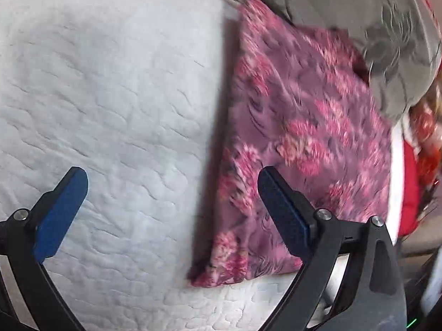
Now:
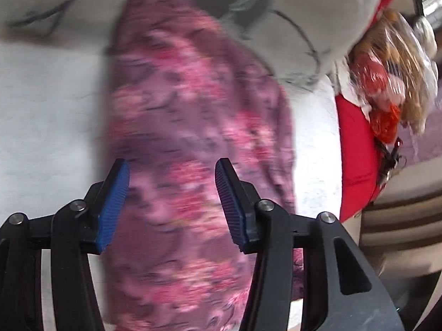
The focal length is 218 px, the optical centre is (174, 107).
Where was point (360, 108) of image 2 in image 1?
[413, 149]
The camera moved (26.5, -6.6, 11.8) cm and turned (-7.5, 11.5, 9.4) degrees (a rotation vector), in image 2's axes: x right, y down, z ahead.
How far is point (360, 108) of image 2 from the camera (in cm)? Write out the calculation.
Same point in image 1: (413, 149)
Lens distortion: too large to triangulate
Depth by eye ≈ 54.3 cm
